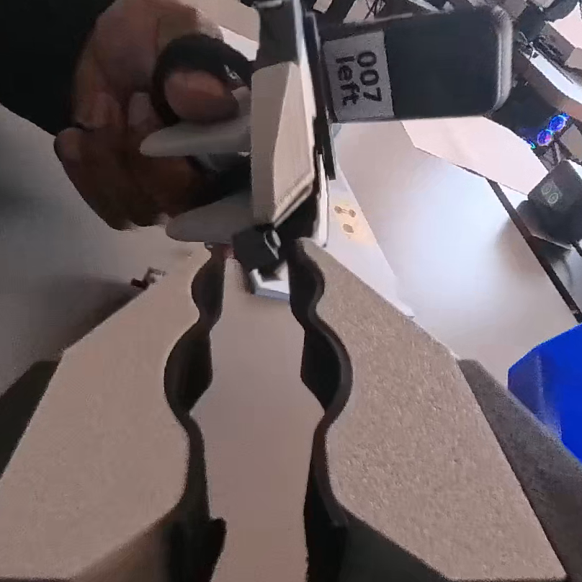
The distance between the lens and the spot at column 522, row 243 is 59.8 cm.
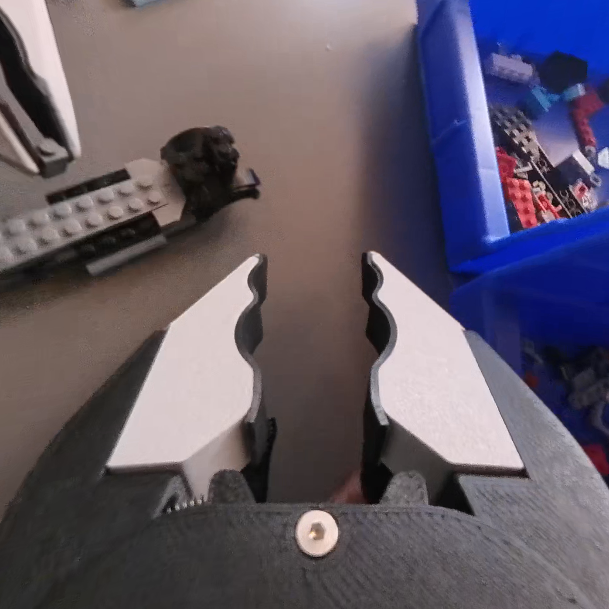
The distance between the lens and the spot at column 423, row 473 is 6.7 cm.
